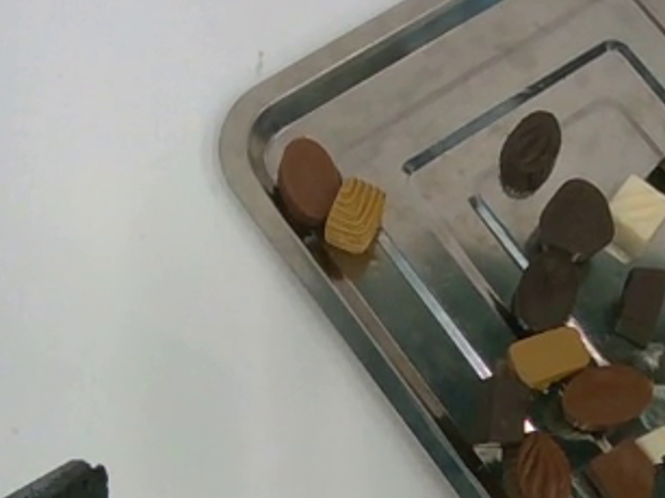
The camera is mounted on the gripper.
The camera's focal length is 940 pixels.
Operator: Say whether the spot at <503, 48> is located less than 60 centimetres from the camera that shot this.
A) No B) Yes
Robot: B) Yes
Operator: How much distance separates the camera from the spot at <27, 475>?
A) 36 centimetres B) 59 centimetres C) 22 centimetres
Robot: A) 36 centimetres
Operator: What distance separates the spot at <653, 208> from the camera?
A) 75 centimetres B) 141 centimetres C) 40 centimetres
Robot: C) 40 centimetres
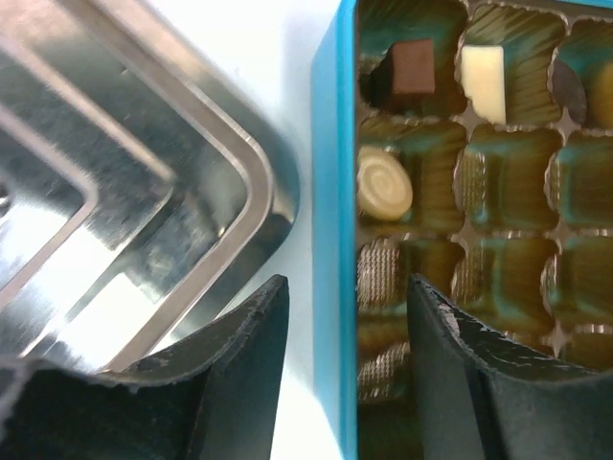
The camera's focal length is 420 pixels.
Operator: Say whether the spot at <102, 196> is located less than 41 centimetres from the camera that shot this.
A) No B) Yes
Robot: B) Yes
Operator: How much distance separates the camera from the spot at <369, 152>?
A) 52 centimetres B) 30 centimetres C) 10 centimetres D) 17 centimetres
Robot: D) 17 centimetres
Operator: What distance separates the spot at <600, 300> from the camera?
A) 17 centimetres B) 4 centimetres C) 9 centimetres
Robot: A) 17 centimetres
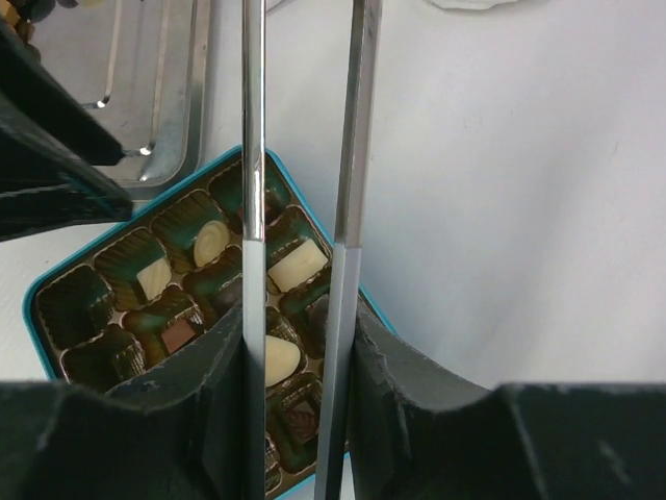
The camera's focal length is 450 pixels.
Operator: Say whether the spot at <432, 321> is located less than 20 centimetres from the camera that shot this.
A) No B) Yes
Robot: A) No
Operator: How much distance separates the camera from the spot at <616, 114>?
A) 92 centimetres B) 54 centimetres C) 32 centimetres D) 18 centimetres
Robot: C) 32 centimetres
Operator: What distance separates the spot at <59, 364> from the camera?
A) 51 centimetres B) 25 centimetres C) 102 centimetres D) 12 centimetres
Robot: B) 25 centimetres
